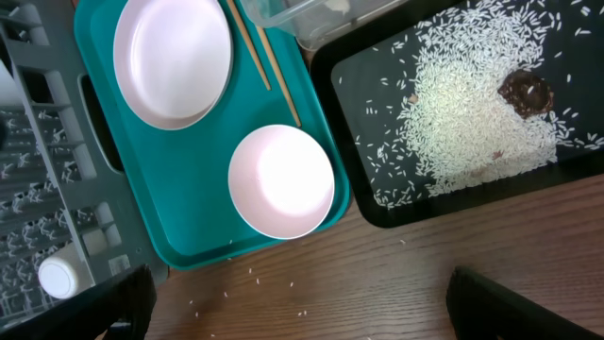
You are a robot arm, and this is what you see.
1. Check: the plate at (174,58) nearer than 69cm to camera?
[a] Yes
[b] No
a
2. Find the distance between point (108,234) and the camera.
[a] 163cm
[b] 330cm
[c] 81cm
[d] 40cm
d
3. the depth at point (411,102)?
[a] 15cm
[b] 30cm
b
